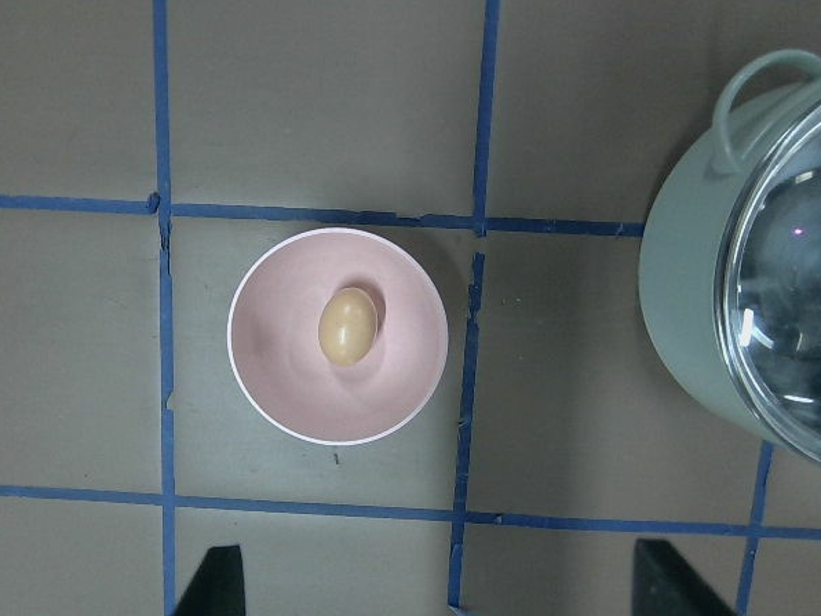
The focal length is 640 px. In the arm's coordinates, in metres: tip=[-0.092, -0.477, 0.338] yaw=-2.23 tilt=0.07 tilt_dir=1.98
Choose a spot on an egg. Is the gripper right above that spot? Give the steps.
Egg: pixel (347, 323)
Spot straight below the gripper: (416, 337)
Error right in the image ≈ -0.050 m
Error up in the image ≈ 0.012 m
Image right, in the arm's axes = (cos(yaw), sin(yaw)) = (cos(-2.23), sin(-2.23)) = (-0.612, -0.790)
Image up, in the arm's axes = (-sin(yaw), cos(yaw)) = (0.790, -0.612)
Move = error right · image right + error up · image up = -0.050 · (-0.612, -0.790) + 0.012 · (0.790, -0.612) = (0.040, 0.032) m
Goal = tip + move = (-0.092, -0.477) + (0.040, 0.032) = (-0.052, -0.445) m
Distance to move = √(0.040² + 0.032²) = 0.051 m
Lined up (within 0.02 m)? 0.051 ≥ 0.02, so no
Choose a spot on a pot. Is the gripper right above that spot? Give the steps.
Pot: pixel (730, 250)
Spot straight below the gripper: (416, 337)
Error right in the image ≈ 0.174 m
Error up in the image ≈ 0.068 m
Image right, in the arm's axes = (cos(yaw), sin(yaw)) = (cos(-2.23), sin(-2.23)) = (-0.612, -0.790)
Image up, in the arm's axes = (-sin(yaw), cos(yaw)) = (0.790, -0.612)
Move = error right · image right + error up · image up = 0.174 · (-0.612, -0.790) + 0.068 · (0.790, -0.612) = (-0.053, -0.179) m
Goal = tip + move = (-0.092, -0.477) + (-0.053, -0.179) = (-0.145, -0.656) m
Distance to move = √((-0.053)² + (-0.179)²) = 0.187 m
Lined up (within 0.02 m)? 0.187 ≥ 0.02, so no
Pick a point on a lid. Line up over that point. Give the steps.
Lid: pixel (770, 259)
Spot straight below the gripper: (416, 337)
Error right in the image ≈ 0.244 m
Error up in the image ≈ 0.057 m
Image right, in the arm's axes = (cos(yaw), sin(yaw)) = (cos(-2.23), sin(-2.23)) = (-0.612, -0.790)
Image up, in the arm's axes = (-sin(yaw), cos(yaw)) = (0.790, -0.612)
Move = error right · image right + error up · image up = 0.244 · (-0.612, -0.790) + 0.057 · (0.790, -0.612) = (-0.104, -0.228) m
Goal = tip + move = (-0.092, -0.477) + (-0.104, -0.228) = (-0.196, -0.705) m
Distance to move = √((-0.104)² + (-0.228)²) = 0.251 m
Lined up to begin with (within 0.02 m)? 0.251 ≥ 0.02, so no
